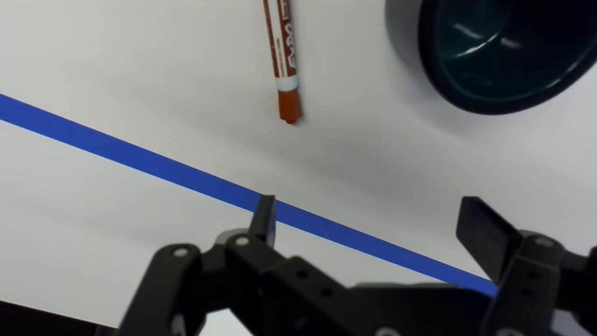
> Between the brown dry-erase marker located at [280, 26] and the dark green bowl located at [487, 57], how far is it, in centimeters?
It's about 14.5 centimeters.
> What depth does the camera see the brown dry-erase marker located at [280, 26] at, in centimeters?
23.7 centimeters, roughly.
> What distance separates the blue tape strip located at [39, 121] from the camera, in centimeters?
Estimated at 28.3 centimeters.
